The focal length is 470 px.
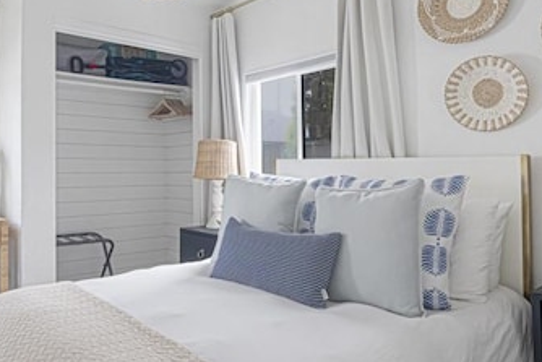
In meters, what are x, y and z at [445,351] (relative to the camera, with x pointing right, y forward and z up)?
(0.55, 1.70, -0.56)

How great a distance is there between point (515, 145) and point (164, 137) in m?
3.09

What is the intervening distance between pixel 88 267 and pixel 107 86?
1658 millimetres

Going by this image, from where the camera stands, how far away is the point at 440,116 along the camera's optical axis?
9.21ft

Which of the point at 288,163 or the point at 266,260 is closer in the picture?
the point at 266,260

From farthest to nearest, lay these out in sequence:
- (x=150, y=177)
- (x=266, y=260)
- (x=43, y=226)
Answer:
(x=150, y=177) → (x=43, y=226) → (x=266, y=260)

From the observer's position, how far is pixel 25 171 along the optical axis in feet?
9.41

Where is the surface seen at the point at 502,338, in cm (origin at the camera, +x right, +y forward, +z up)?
(86, 202, -60)

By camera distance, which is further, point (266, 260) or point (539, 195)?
point (539, 195)

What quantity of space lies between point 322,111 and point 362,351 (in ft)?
7.24

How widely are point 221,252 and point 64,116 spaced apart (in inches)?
98.3

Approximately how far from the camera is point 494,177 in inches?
100

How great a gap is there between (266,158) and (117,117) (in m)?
1.55

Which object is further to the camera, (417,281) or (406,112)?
(406,112)

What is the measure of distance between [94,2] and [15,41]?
64 centimetres

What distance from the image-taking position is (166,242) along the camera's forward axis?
184 inches

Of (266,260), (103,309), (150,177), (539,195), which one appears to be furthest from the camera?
(150,177)

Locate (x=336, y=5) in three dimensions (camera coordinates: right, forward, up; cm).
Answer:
(40, 315, 114)

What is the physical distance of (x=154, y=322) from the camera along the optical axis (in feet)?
5.22

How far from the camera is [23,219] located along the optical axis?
2.88 m

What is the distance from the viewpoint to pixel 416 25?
114 inches

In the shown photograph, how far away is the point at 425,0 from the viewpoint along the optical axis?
111 inches

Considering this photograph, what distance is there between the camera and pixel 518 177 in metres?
2.48
